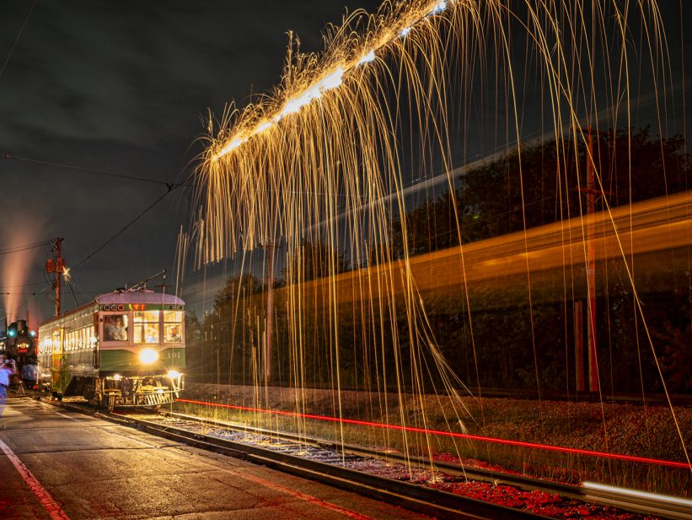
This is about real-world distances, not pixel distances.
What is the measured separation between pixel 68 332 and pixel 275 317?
40.7 feet

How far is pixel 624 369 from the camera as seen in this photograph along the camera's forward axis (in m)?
18.9

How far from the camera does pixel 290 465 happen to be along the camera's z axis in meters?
9.88

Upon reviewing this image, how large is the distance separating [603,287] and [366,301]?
37.3 ft

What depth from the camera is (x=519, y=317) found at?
22.6 metres

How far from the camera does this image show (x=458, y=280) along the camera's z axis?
74.4 feet

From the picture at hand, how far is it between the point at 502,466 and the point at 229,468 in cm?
461

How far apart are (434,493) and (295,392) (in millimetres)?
18695

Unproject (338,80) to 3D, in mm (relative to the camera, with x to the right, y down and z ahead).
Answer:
(-149, -3437, 12217)

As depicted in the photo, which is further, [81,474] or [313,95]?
[313,95]

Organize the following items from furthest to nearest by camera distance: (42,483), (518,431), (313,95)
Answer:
(518,431), (313,95), (42,483)

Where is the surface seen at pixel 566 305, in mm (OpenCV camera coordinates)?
(7102, 1461, 20340)

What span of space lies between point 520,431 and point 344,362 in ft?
53.6

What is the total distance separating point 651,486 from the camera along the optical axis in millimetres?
9004

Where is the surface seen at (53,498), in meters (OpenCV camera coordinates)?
(-3.64, 2.96, 7.73)

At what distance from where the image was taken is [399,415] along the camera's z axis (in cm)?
1938

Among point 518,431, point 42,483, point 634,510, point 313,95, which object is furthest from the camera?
point 518,431

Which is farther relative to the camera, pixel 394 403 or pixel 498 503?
pixel 394 403

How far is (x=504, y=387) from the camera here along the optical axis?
900 inches

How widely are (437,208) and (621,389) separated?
37.8 feet

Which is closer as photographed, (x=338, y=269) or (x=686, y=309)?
(x=686, y=309)

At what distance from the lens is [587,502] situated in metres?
7.44

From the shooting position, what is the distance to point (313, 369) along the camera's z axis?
32.2 metres
